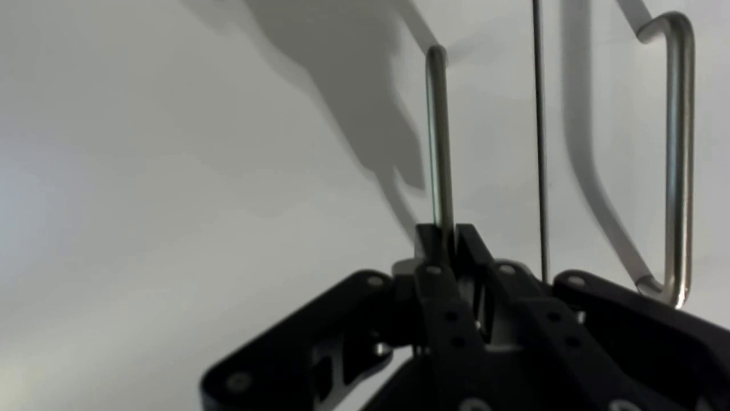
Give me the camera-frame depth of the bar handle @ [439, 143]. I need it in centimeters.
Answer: 17.2 cm.
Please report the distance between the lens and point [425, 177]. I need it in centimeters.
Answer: 19.9 cm.
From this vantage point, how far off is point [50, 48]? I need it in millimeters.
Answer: 211 mm.
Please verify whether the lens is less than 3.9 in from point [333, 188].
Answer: No.
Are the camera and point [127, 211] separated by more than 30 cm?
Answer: No.
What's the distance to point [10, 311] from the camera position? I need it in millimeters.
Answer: 235 mm.
